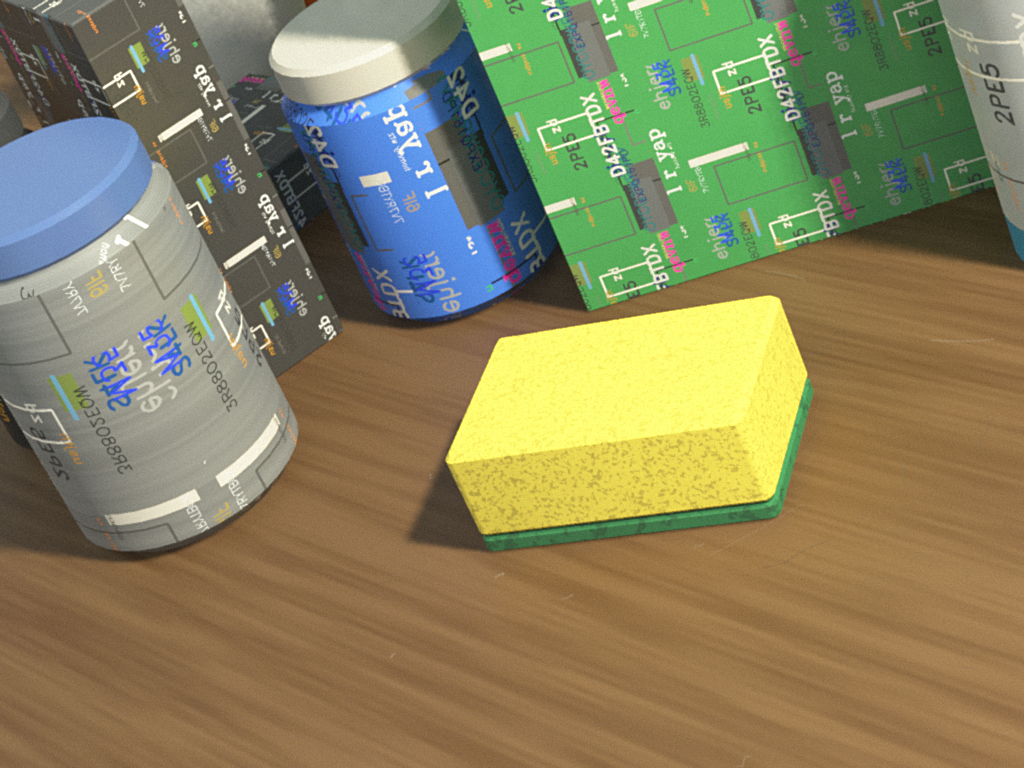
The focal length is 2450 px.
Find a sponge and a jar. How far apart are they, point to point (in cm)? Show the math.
Sponge: pixel (634, 426), depth ≈ 71.8 cm
Jar: pixel (128, 344), depth ≈ 78.4 cm
Offset across the image ≈ 16.0 cm
Depth offset = 78.4 - 71.8 = 6.6 cm
Total distance = √(offset across the image² + depth offset²) = √(16.0² + 6.6²) = 17.3 cm
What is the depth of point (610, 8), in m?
0.791
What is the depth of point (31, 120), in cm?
119.5
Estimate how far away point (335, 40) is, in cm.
84.7
